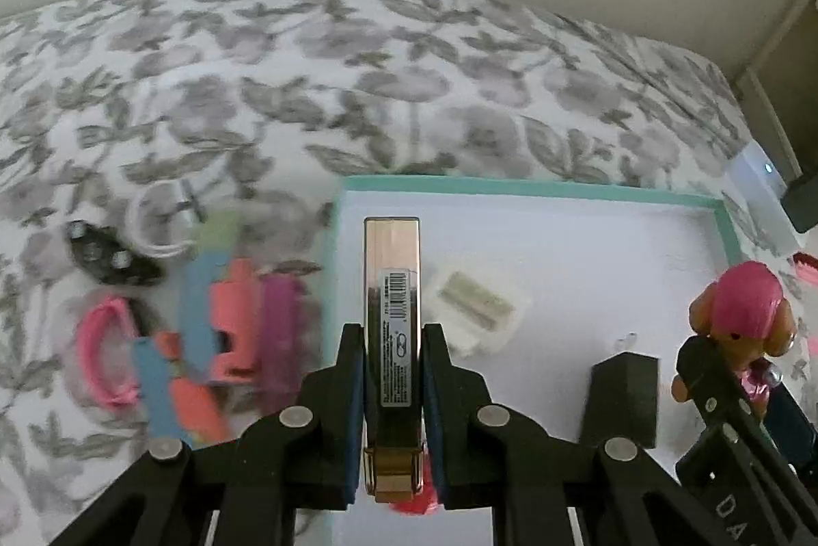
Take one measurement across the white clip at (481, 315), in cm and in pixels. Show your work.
Real size ~ 5.0 cm
Edge pixels: (438, 270), (506, 342)
Size in pixels = sqrt((506 - 438)**2 + (342 - 270)**2) = 99 px
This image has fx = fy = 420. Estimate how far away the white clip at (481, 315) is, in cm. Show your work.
Distance from the camera = focal length * real size / size in pixels = 420 * 5.0 / 99 = 21.2 cm
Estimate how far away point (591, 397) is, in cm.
20.5
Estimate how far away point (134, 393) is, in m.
0.185
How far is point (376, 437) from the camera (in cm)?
10.2
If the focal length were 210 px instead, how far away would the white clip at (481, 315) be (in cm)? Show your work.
Distance from the camera = focal length * real size / size in pixels = 210 * 5.0 / 99 = 10.6 cm
